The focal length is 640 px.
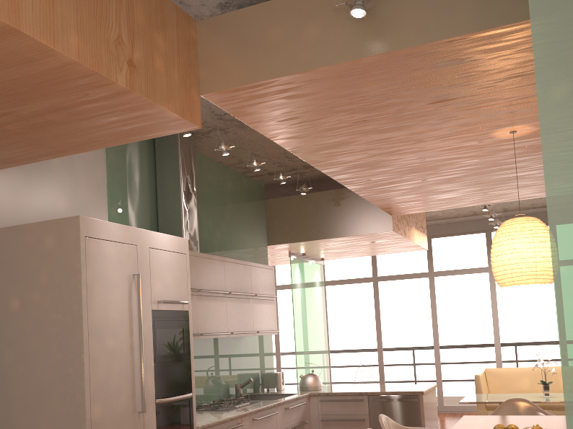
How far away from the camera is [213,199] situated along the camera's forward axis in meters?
6.69

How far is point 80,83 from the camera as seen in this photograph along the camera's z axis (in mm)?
2712

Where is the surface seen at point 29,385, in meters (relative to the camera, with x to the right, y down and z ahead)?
(-1.51, 1.00, 3.63)

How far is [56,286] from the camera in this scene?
144 inches

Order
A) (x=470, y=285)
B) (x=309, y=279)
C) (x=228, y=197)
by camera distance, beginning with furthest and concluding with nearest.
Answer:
(x=470, y=285), (x=309, y=279), (x=228, y=197)

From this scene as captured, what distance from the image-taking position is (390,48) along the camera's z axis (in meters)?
3.02

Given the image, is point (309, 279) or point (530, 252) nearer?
point (530, 252)

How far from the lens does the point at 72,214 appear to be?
15.3ft

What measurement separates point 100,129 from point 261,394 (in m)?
4.21

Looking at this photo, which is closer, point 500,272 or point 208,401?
point 500,272

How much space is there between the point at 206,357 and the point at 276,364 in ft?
20.8

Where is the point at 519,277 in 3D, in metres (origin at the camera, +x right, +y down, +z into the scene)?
(1.47, 0.40, 4.03)

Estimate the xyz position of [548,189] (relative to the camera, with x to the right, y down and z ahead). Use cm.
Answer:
(67, -6, 167)

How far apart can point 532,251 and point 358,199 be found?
11.6 feet

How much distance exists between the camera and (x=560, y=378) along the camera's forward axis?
915 cm

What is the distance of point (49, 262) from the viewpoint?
145 inches

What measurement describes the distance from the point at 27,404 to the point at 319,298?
6.15 meters

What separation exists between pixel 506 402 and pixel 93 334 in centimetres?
370

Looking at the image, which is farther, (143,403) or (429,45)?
(143,403)

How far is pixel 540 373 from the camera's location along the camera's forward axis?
30.5ft

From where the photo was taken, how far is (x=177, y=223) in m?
5.51

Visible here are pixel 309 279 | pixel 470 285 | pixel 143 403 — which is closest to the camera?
pixel 143 403

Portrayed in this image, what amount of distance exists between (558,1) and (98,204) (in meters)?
3.91
